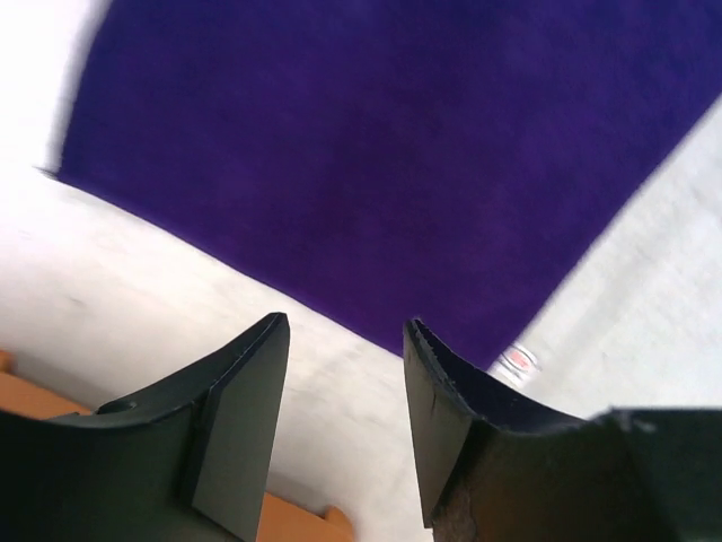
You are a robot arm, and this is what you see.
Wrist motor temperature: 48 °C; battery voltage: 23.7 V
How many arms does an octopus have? An octopus has eight arms.
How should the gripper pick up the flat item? Pinch it gently at an edge or corner and lift slowly so it doesn't slip or bunch up.
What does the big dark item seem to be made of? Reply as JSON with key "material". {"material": "fabric"}
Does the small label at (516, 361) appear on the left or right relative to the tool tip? right
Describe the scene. A dark purple-blue cloth lies spread out on a pale surface, with a small white tag with a red mark at its lower corner. Two dark gripper fingers reach in from the bottom, and part of an orange-brown object shows at the lower left.
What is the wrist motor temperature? 48 °C
